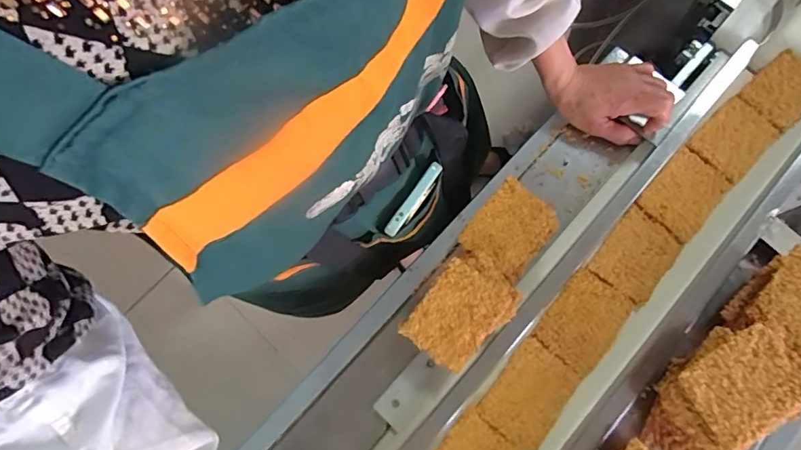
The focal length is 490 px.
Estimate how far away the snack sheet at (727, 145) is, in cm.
55.9
